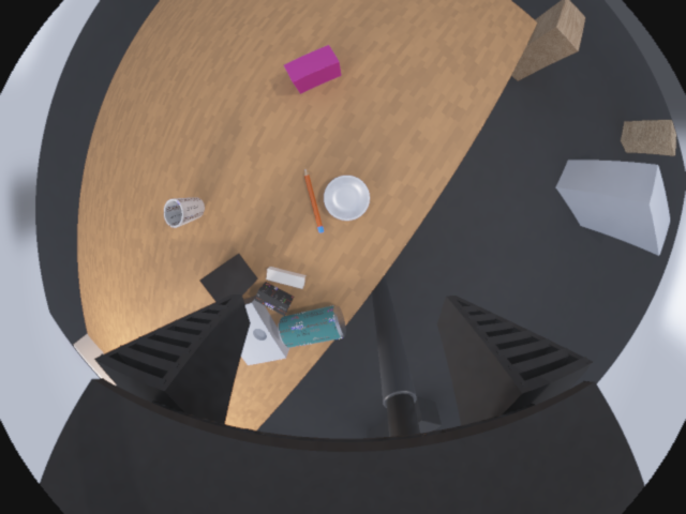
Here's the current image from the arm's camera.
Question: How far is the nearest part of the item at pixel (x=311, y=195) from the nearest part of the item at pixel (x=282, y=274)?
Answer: 3.5 inches

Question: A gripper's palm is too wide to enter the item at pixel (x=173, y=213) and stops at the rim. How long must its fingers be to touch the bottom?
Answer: 2.8 inches

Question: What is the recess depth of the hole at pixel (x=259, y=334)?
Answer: 0.5 inches

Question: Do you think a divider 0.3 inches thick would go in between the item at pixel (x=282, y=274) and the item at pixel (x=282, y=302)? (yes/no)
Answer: yes

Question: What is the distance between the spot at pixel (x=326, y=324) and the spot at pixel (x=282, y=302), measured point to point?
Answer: 3.7 inches

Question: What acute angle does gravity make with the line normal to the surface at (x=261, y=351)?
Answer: 0°

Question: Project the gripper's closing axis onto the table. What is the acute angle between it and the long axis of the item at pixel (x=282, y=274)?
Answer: 13°

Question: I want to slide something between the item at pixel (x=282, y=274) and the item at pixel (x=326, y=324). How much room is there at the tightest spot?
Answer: 1.8 inches

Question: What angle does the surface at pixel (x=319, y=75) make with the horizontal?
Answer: 89°

